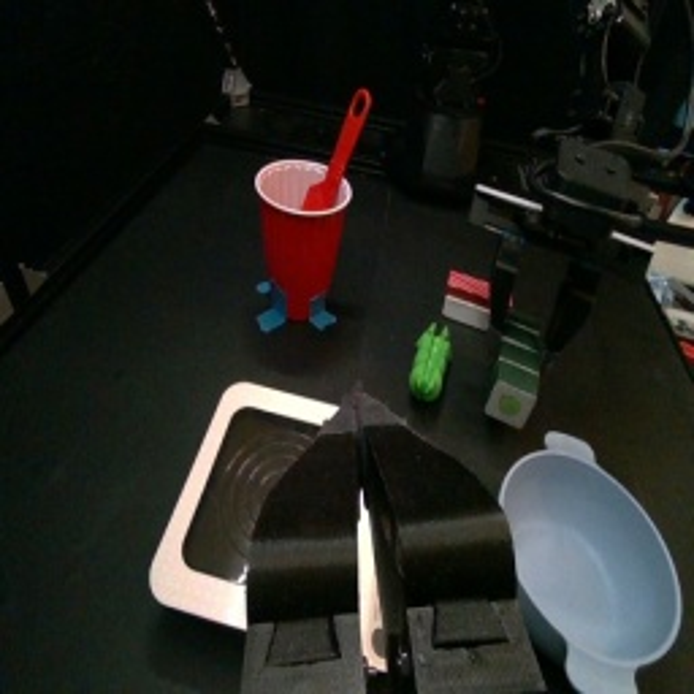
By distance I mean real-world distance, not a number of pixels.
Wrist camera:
From the spot at (x=20, y=595), how far is the spot at (x=226, y=69)? Round it.

32 inches

closer to camera: the spot at (x=445, y=39) or the spot at (x=329, y=39)?

the spot at (x=445, y=39)

Find a stove and give the pixel.

(x=201, y=511)

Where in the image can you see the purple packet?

I can't spot any purple packet.

